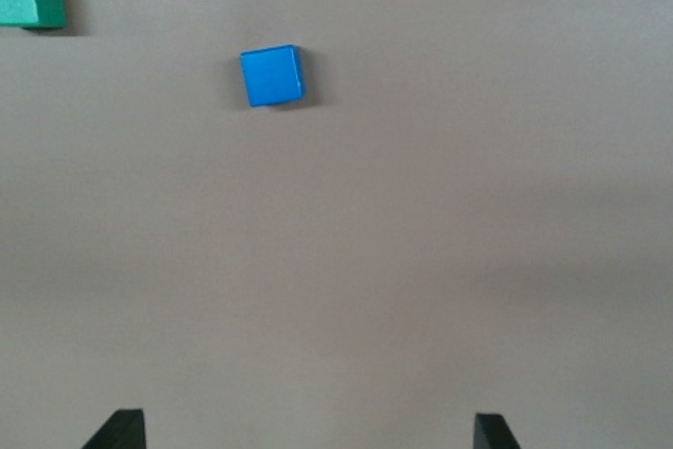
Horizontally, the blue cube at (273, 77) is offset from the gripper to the left.
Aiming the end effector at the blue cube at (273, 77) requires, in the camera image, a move up.
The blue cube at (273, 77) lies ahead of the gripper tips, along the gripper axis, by 0.375m.
